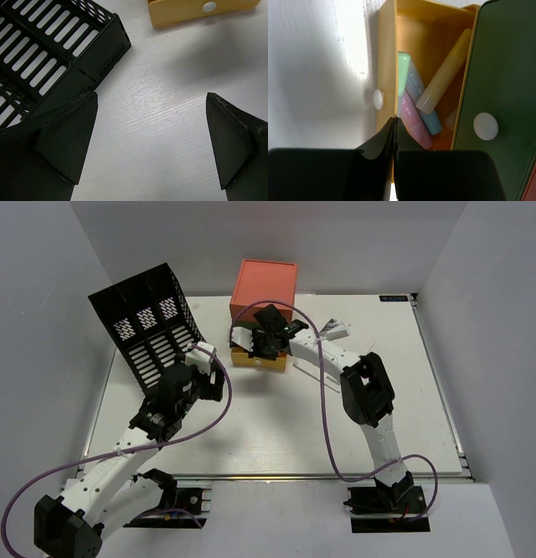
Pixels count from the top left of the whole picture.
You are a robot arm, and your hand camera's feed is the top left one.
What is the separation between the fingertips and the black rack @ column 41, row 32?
32.2 centimetres
